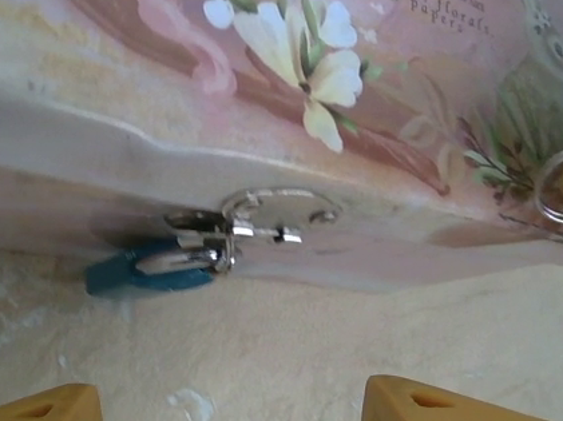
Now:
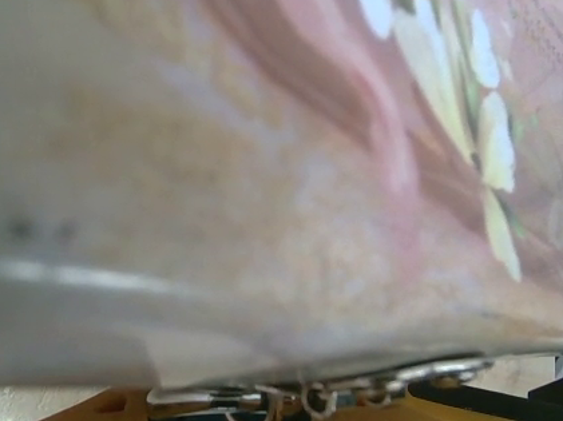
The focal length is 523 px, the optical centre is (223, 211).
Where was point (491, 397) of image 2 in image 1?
out of view
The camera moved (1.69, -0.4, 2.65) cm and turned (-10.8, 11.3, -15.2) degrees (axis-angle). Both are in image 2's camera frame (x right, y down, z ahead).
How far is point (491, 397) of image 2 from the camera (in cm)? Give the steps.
Match in image 1: out of view, so can't triangulate
Depth by eye ~ 12.3 cm
